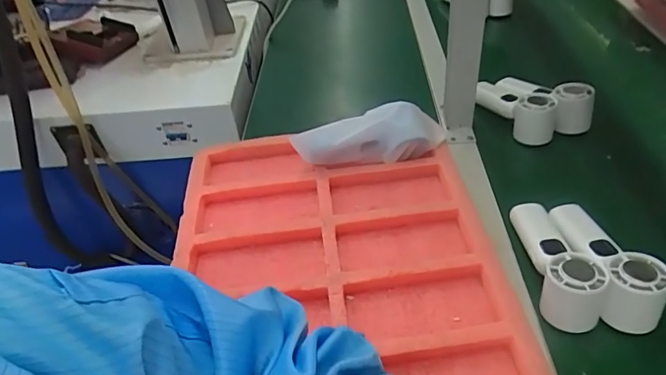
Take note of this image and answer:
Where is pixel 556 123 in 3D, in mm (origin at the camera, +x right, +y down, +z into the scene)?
(314, -90, 642)

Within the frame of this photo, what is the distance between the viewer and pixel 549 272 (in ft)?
1.395

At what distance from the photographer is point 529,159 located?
2.169 ft

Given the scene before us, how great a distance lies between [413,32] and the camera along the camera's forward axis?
1.017 metres

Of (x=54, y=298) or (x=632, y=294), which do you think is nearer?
(x=54, y=298)

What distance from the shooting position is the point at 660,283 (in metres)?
0.394

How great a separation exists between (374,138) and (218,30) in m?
0.435

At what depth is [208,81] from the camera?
78.4cm

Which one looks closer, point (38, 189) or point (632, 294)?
point (632, 294)

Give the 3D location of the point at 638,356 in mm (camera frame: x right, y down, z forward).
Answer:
(483, 267, 702)

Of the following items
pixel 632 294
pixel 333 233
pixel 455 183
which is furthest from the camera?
pixel 455 183

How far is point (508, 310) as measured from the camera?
417mm

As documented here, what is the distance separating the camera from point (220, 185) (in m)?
0.581

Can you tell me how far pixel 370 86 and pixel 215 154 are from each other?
0.626 metres

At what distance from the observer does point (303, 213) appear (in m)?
0.557

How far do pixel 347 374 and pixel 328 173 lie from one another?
300 mm

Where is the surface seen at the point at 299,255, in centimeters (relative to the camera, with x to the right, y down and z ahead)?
(-3.6, 7.5, 51.7)

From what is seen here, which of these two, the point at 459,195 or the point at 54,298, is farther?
the point at 459,195

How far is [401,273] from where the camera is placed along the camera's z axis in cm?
45.6

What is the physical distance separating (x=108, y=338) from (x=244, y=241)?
0.292m

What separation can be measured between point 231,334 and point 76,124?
23.13 inches

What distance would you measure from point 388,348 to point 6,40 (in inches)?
25.65

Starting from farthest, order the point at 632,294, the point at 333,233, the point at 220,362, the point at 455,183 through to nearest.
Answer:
the point at 455,183
the point at 333,233
the point at 632,294
the point at 220,362
